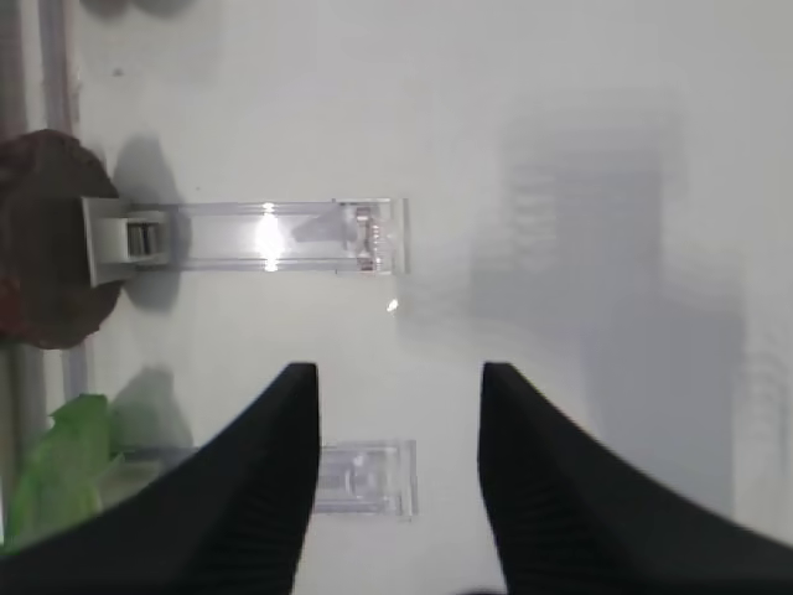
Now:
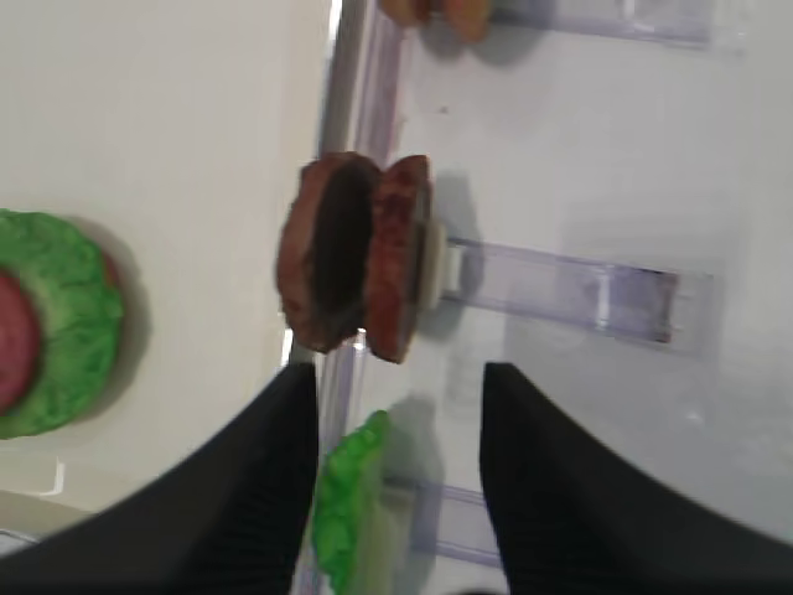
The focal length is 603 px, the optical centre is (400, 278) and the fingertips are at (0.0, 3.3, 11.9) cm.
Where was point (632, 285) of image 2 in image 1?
[335, 219]
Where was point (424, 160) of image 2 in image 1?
[53, 134]
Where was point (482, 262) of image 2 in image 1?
[187, 223]
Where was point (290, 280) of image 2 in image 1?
out of view
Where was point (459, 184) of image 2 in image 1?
[152, 147]
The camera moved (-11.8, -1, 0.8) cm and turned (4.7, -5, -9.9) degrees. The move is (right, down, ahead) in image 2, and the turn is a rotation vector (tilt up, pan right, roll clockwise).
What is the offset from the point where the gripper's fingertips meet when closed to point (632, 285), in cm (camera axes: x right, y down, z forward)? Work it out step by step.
In image 1: (335, 219)
Lens distortion: small
With the camera's turn undone = (335, 219) rotated by (-4.7, 5, 9.9) degrees = (395, 263)
Shift in x = 395 − 632 = -237 px
Pixels from centre = 395 − 400 = -5 px
Depth = (focal length × move right − pixels from centre × move ahead) / shift = (603 × (-11.8) − (-5) × 0.8) / (-237) = (-7115.4 − (-4)) / (-237) = -7111.4 / (-237) = 30.0 cm
Right of the camera = (x − centre x) × depth / focal length = (632 − 400) × 30.0 / 603 = 11.5 cm
Down from the camera = (y − centre y) × depth / focal length = (285 − 278) × 30.0 / 603 = 0.3 cm
Offset = (right, down, depth) − fingertips = (11.5, 0.3, 30.0) − (0.0, 3.3, 11.9) = (11.5, -3.0, 18.1) cm
If I closed now, would that point be between the fingertips? no
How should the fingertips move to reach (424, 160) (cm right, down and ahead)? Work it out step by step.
In image 1: (53, 134)
Lens distortion: small
With the camera's turn undone = (53, 134) rotated by (-4.7, 5, 9.9) degrees = (149, 141)
Shift in x = 149 − 424 = -275 px
Pixels from centre = 149 − 400 = -251 px
Depth = (focal length × move right − pixels from centre × move ahead) / shift = (603 × (-11.8) − (-251) × 0.8) / (-275) = (-7115.4 − (-200.8)) / (-275) = -6914.6 / (-275) = 25.1 cm
Right of the camera = (x − centre x) × depth / focal length = (424 − 400) × 25.1 / 603 = 1.0 cm
Down from the camera = (y − centre y) × depth / focal length = (160 − 278) × 25.1 / 603 = -4.9 cm
Offset = (right, down, depth) − fingertips = (1.0, -4.9, 25.1) − (0.0, 3.3, 11.9) = (1.0, -8.2, 13.2) cm
If I closed now, would that point be between the fingertips? no
